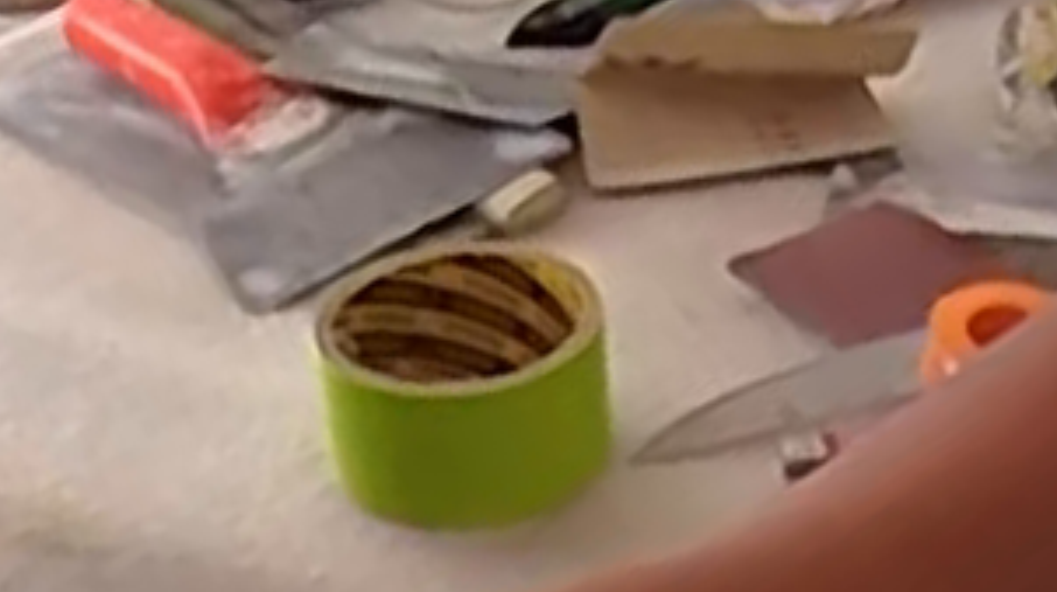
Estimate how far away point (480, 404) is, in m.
0.684
